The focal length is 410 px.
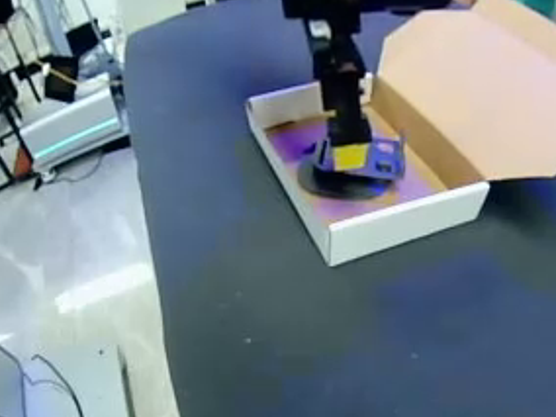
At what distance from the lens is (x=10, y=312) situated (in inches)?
48.03

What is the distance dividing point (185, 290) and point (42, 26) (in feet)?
6.141

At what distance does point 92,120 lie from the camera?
5.323 feet

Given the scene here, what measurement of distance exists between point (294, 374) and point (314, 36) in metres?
0.211

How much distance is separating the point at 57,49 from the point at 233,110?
5.424 ft

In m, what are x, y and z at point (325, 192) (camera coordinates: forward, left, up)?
(0.348, -0.041, 0.014)

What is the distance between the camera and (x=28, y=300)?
4.097 ft

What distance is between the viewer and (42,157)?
161.8cm

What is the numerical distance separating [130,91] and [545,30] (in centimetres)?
52.6

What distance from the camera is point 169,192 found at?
0.382 metres

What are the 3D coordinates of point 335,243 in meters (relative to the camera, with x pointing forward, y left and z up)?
(0.285, -0.040, -0.024)

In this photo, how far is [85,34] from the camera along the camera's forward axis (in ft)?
5.751

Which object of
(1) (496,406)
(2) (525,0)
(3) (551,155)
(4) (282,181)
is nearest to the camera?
(1) (496,406)

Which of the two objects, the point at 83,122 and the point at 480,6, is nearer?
the point at 480,6

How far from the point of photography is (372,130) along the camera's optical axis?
420 mm

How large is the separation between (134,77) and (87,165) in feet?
4.401

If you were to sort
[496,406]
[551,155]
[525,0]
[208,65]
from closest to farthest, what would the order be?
1. [496,406]
2. [551,155]
3. [208,65]
4. [525,0]

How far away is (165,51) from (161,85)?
0.430ft

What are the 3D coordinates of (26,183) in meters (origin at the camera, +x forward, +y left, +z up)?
(1.751, 1.234, 0.178)

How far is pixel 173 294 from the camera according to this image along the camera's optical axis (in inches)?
11.82

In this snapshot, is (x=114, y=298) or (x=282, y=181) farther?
(x=114, y=298)

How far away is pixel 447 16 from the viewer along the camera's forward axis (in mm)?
403
